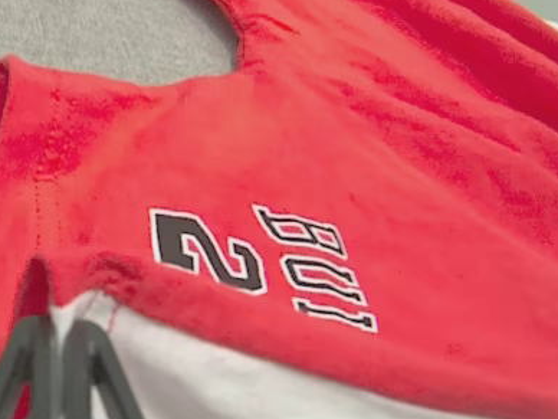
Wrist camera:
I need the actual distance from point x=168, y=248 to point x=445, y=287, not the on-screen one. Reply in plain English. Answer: They're about 82 millimetres apart.
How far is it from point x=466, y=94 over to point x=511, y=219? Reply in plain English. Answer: The distance is about 61 millimetres.
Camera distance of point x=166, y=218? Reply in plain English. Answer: It's roughly 164 millimetres from the lens.
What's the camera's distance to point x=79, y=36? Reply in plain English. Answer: The camera is 207 millimetres from point x=79, y=36.
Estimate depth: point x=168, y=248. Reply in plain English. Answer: It's 157 millimetres away.
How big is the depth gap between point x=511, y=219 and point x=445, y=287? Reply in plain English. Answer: About 43 millimetres further away.
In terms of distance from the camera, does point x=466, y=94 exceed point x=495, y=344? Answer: Yes.
